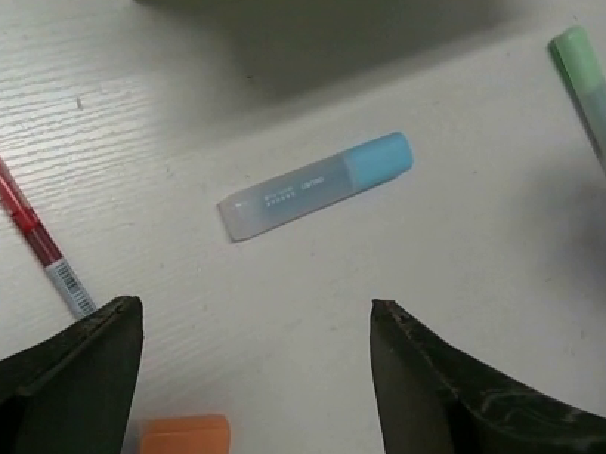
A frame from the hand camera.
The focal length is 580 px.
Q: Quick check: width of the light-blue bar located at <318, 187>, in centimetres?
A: Best guess: 2.5 centimetres.
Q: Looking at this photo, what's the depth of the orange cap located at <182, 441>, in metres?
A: The depth is 0.272 metres.
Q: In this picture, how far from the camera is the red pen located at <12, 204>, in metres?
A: It's about 0.251 metres away.
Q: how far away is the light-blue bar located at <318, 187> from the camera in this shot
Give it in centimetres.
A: 30.9 centimetres.
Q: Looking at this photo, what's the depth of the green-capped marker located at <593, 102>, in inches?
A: I'd say 16.3 inches.
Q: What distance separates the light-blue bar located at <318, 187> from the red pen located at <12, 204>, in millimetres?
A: ~150 millimetres
